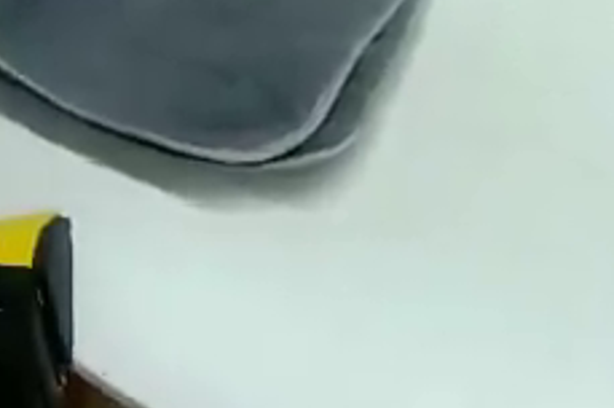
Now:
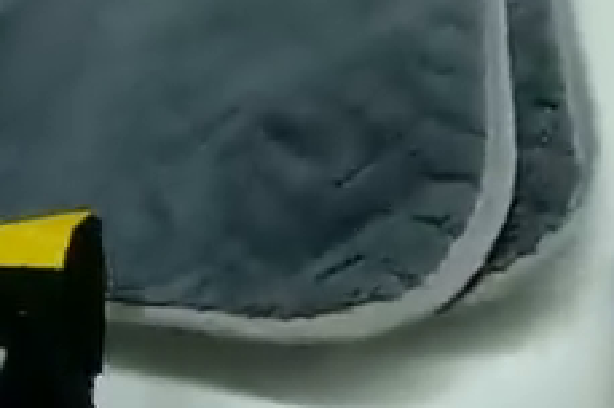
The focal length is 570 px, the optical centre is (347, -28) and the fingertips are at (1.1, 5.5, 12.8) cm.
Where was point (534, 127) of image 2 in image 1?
[339, 115]
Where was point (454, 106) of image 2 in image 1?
[306, 91]
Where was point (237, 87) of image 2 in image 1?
[203, 45]
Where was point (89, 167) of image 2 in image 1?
[102, 54]
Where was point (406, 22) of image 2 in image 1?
[305, 47]
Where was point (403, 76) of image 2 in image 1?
[291, 71]
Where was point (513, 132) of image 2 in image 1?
[325, 111]
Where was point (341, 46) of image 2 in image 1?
[268, 46]
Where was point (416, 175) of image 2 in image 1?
[272, 113]
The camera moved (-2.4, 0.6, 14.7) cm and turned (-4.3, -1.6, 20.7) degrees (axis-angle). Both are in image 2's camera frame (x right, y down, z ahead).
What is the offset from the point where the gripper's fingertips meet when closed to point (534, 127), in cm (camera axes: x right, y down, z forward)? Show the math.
Same point in image 1: (339, 115)
Lens distortion: significant, but it mostly cancels in the depth
With the camera's turn undone = (339, 115) rotated by (4.3, 1.6, -20.7) degrees = (397, 62)
Disparity in x = 397 - 534 = -137 px
Pixels from centre = 397 - 347 = 50 px
Depth = (focal length · move right - pixels from centre · move ahead) / disparity = (570 · (-2.4) - 50 · 14.7) / (-137) = (-1368 - 735) / (-137) = -2103 / (-137) = 15.4 cm
Right of the camera ≈ 5.4 cm
Down from the camera ≈ 4.5 cm
From the fingertips = (right, down, depth) - fingertips = (5.4, 4.5, 15.4) - (1.1, 5.5, 12.8) = (4.3, -1.0, 2.6) cm
Would the fingertips close on that exact spot? no
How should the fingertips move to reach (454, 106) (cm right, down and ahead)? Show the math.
Same point in image 1: (306, 91)
Lens distortion: small
With the camera's turn undone = (306, 91) rotated by (4.3, 1.6, -20.7) degrees = (359, 52)
Disparity in x = 359 - 454 = -95 px
Pixels from centre = 359 - 347 = 12 px
Depth = (focal length · move right - pixels from centre · move ahead) / disparity = (570 · (-2.4) - 12 · 14.7) / (-95) = (-1368 - 176.4) / (-95) = -1544.4 / (-95) = 16.3 cm
Right of the camera ≈ 3.2 cm
Down from the camera ≈ 4.0 cm
From the fingertips = (right, down, depth) - fingertips = (3.2, 4.0, 16.3) - (1.1, 5.5, 12.8) = (2.1, -1.5, 3.5) cm
Would the fingertips close on that exact spot? no
